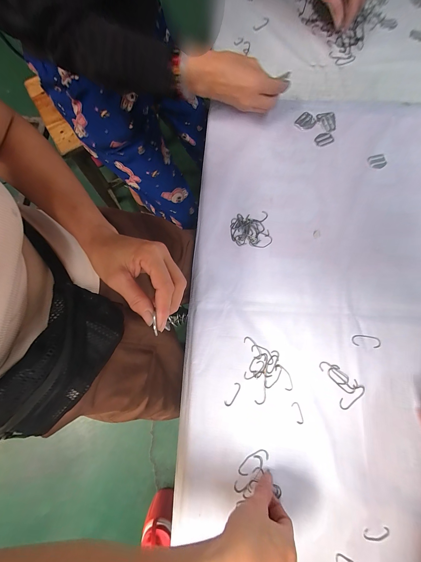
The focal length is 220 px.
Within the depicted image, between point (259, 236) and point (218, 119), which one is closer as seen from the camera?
point (259, 236)

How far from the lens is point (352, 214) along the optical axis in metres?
0.366

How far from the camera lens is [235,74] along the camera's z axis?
1.046 feet

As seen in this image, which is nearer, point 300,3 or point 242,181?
point 242,181

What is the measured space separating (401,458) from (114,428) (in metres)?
1.117

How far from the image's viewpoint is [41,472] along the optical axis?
1015mm

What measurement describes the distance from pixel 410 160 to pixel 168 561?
614 millimetres

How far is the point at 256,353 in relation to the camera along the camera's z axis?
33.0 cm

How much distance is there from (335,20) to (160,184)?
0.464 meters

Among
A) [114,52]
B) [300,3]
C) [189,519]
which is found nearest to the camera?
[189,519]

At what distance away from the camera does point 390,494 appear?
28.7 centimetres

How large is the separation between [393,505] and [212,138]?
0.593 metres

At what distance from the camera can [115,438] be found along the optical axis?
1027mm

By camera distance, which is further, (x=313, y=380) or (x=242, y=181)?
(x=242, y=181)

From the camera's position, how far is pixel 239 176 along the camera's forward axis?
0.382m

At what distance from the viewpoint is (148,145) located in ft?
1.803

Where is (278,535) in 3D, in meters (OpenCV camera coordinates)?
(0.069, 0.256, 0.223)

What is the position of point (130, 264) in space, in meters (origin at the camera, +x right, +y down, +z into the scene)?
(-0.080, -0.016, 0.222)

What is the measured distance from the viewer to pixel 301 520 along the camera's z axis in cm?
28.7

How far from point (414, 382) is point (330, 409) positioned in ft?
0.423

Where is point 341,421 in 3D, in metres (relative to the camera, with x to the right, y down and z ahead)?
(0.183, 0.197, 0.310)

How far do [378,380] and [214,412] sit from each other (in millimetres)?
240

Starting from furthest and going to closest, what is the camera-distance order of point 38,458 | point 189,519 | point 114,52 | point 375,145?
point 38,458
point 375,145
point 114,52
point 189,519
